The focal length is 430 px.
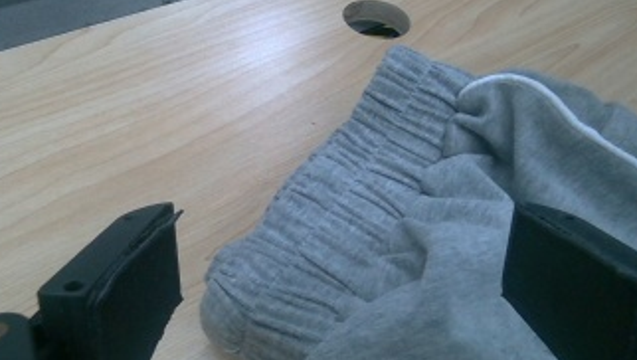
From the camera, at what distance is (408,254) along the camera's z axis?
13.9 centimetres

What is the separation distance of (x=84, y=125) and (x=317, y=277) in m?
0.161

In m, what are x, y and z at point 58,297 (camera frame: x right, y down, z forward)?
(-0.037, 0.017, 0.058)

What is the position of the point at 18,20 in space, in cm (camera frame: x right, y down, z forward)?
(-85.6, -45.5, 119.4)

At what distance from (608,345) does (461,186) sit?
9.9 cm

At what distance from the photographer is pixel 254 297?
5.25 inches

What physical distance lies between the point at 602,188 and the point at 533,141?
0.092ft

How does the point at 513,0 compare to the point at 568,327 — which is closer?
the point at 568,327

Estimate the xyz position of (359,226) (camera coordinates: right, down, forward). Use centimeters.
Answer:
(1.4, 1.7, 15.4)

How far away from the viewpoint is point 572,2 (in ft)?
1.205

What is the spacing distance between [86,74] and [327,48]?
150 millimetres

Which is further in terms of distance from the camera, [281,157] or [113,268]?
[281,157]

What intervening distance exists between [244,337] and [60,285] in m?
0.081

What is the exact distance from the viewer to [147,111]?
9.20 inches

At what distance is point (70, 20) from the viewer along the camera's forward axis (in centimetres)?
122.0

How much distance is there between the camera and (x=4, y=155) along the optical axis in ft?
0.668

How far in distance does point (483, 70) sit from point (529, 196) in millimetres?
156

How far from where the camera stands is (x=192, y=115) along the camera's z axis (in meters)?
0.236

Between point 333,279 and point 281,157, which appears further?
point 281,157

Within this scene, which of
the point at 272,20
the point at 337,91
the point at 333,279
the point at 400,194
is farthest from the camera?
the point at 272,20

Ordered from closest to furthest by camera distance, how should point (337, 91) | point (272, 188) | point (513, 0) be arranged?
point (272, 188)
point (337, 91)
point (513, 0)

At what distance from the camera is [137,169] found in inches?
8.23

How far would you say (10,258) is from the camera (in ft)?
0.566
